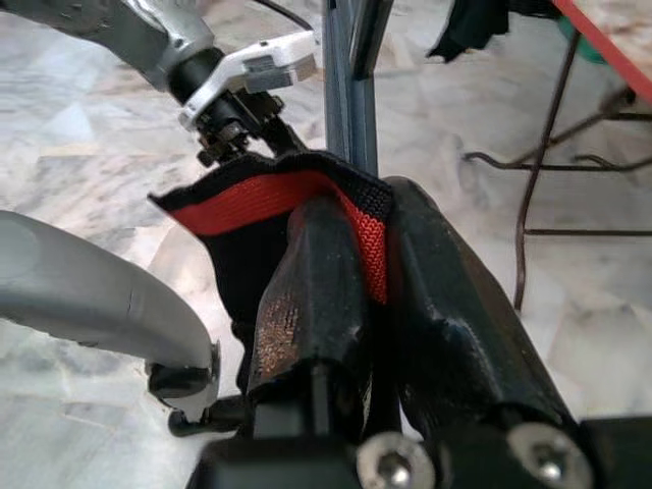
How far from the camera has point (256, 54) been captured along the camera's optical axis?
259 millimetres

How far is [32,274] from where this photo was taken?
0.331m

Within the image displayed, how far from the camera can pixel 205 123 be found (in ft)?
0.974

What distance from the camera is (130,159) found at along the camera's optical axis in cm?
125.6

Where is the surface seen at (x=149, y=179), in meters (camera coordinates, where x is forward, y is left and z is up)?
(1.210, 0.520, 0.177)

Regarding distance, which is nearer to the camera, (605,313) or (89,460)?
(89,460)

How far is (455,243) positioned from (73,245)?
0.395 meters

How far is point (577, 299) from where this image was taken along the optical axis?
1048 mm

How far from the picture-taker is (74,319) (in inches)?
14.47

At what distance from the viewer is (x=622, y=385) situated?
3.013 feet

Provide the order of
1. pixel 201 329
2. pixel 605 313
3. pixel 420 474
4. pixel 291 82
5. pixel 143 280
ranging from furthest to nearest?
1. pixel 605 313
2. pixel 201 329
3. pixel 143 280
4. pixel 291 82
5. pixel 420 474

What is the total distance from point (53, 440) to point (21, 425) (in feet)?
0.254

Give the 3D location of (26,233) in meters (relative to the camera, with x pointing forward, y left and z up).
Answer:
(0.340, 0.248, 0.005)

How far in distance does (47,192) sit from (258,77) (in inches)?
45.96

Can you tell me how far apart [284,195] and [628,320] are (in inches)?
47.96

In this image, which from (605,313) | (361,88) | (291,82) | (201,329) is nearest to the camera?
(361,88)

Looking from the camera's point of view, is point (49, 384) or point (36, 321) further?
point (49, 384)

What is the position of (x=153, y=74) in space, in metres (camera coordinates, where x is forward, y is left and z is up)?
(0.300, 0.126, 0.121)

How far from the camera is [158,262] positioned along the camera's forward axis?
1.050 m

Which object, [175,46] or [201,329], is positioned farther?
[201,329]

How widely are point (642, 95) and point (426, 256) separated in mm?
556

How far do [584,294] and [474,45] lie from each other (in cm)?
68.8

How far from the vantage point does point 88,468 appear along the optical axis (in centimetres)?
79.3
